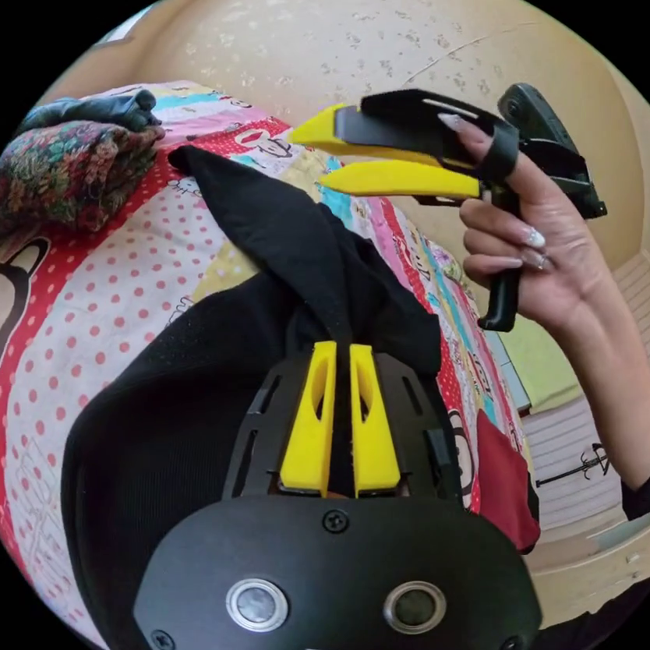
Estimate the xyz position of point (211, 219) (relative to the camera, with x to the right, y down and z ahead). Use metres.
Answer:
(-0.144, -0.135, 0.244)

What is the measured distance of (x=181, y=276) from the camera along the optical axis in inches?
7.28

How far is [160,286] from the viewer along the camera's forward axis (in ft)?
0.547

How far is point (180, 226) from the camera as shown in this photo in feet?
0.687

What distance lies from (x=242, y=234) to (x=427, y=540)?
0.295 meters

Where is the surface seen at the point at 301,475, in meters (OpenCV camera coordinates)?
(-0.008, 0.047, 0.059)

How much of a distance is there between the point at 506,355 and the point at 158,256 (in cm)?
231.9

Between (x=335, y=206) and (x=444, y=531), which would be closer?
(x=444, y=531)

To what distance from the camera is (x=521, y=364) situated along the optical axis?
1.448 m

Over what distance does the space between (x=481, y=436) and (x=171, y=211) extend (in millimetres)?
735

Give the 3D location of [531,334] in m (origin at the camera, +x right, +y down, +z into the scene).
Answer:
(1.886, 0.028, 1.459)

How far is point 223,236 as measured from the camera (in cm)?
24.2

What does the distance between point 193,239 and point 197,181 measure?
4.95 inches

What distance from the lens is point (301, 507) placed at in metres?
0.044

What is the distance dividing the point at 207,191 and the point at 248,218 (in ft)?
0.275

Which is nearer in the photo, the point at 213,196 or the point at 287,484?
the point at 287,484

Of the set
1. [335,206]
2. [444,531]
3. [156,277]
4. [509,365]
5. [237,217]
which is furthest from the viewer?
[509,365]

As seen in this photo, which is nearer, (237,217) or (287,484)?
(287,484)

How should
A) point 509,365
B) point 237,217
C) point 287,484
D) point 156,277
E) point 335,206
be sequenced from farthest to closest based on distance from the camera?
point 509,365 → point 335,206 → point 237,217 → point 156,277 → point 287,484

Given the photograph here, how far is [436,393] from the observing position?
349 mm

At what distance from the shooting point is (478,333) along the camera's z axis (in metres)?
0.984

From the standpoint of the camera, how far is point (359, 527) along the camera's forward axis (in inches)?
1.53

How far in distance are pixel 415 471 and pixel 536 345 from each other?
7.562 ft
